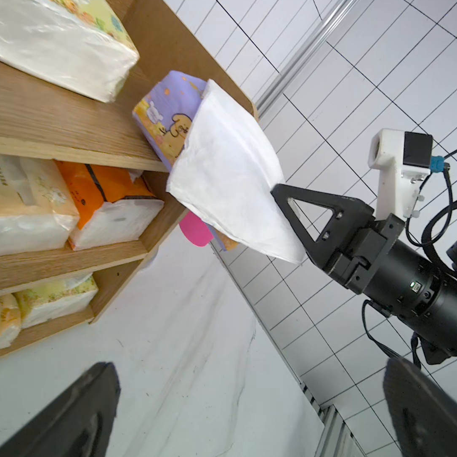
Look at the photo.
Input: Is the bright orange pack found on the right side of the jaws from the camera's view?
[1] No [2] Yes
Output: 1
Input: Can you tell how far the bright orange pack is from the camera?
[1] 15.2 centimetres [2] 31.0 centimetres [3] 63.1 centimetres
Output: 2
